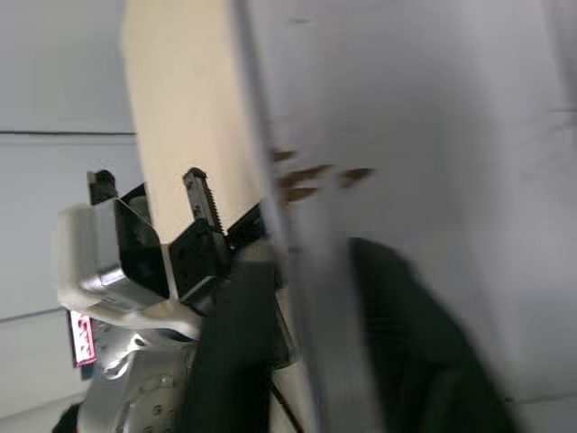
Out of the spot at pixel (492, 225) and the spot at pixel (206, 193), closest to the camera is the spot at pixel (492, 225).
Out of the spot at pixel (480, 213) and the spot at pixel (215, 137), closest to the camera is the spot at pixel (480, 213).
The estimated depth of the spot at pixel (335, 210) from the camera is ten centimetres.
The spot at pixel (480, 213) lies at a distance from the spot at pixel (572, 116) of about four centimetres.
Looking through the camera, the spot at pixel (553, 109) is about eleven centimetres away.
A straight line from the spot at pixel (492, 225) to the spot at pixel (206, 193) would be fourteen centimetres long.
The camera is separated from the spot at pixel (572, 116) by eleven centimetres.
